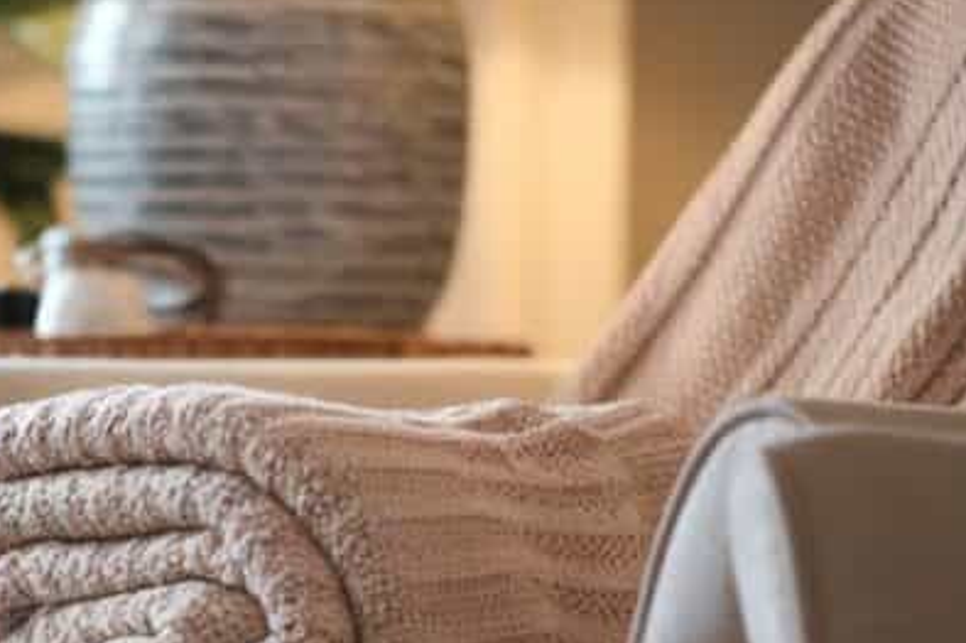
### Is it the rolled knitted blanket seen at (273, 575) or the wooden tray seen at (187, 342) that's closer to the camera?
The rolled knitted blanket.

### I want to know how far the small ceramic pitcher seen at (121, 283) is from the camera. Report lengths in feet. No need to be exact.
14 ft.

